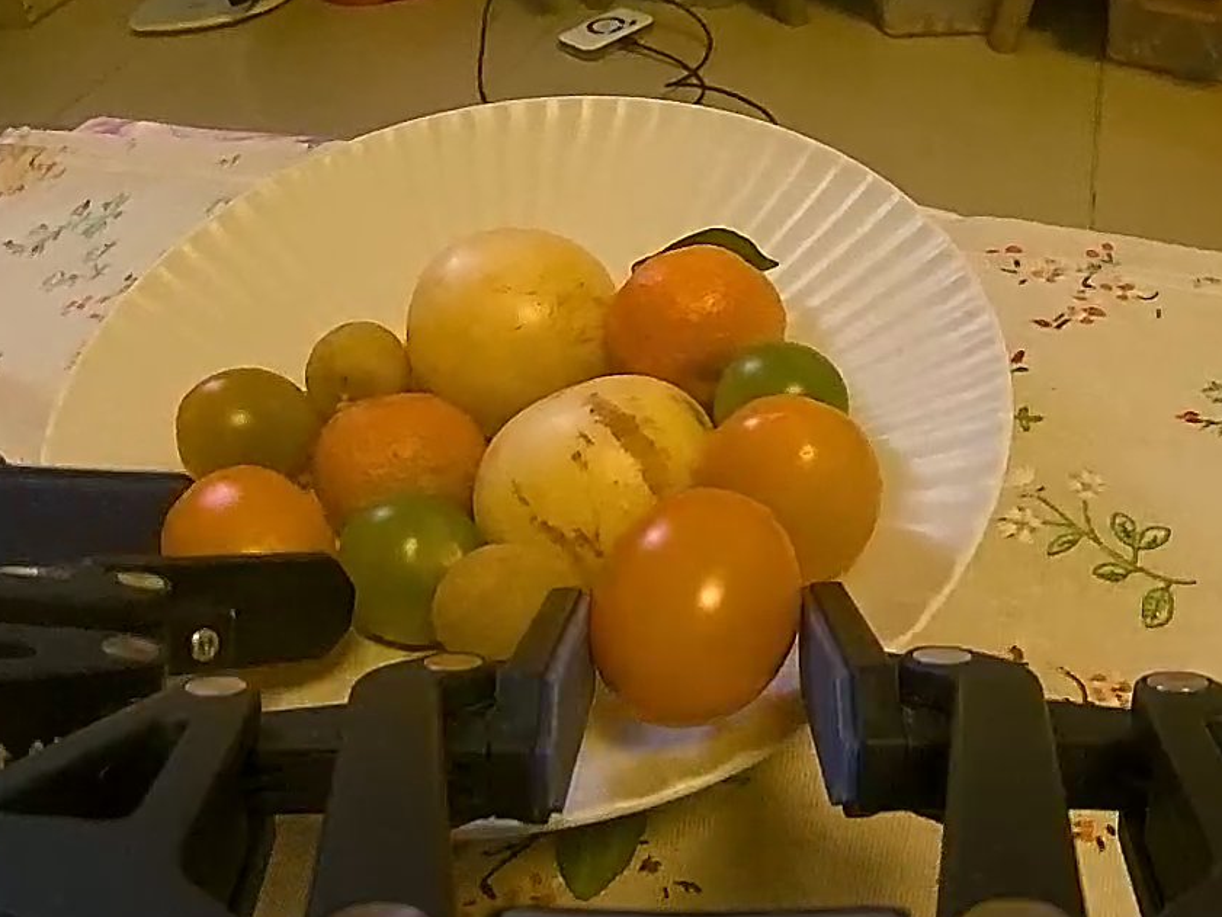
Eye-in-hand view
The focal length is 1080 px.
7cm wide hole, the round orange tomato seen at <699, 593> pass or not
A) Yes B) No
A)
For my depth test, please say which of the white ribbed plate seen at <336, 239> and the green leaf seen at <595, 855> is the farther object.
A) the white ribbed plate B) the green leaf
A)
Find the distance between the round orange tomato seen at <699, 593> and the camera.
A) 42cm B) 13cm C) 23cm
B)
